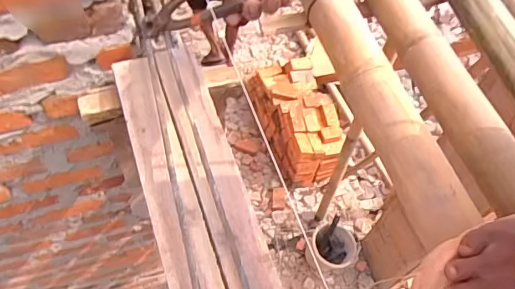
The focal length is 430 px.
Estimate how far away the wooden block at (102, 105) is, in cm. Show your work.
Endpoints: (78, 111), (120, 99)
Real span ≈ 6.3 cm
Apparent span = sqrt((120 - 78)^2 + (111 - 99)^2) = 44 px
Distance from the camera = focal length * real span / apparent span = 430 * 6.3 / 44 = 61.6 cm
